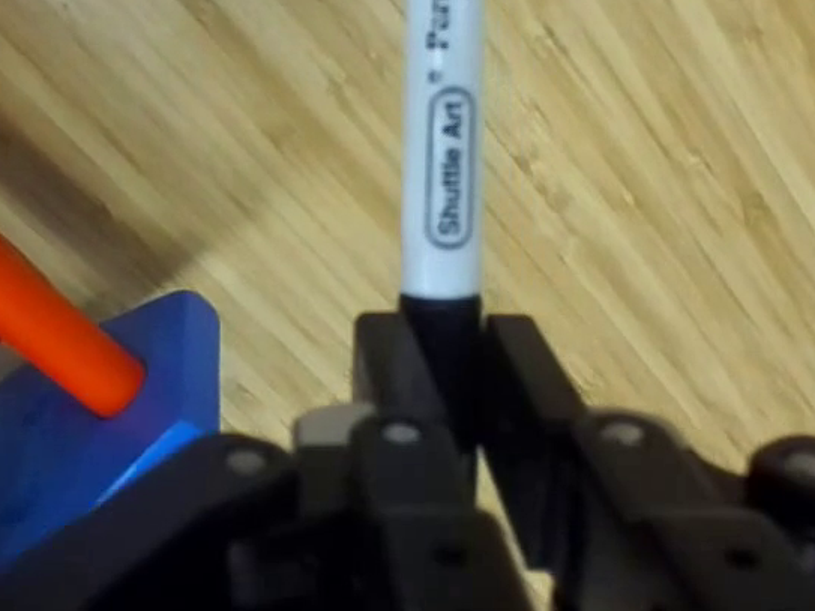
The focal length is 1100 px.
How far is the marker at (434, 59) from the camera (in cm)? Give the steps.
Actual size ≈ 1.1 cm
Edges: (405, 59), (481, 61)
Size in pixels = √((481 - 405)² + (61 - 59)²) = 76 px
Distance = focal length · actual size / size in pixels = 1100 · 1.1 / 76 = 15.9 cm
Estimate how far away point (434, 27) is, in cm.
15.3
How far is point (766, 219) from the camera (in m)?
0.360
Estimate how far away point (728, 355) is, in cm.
39.4
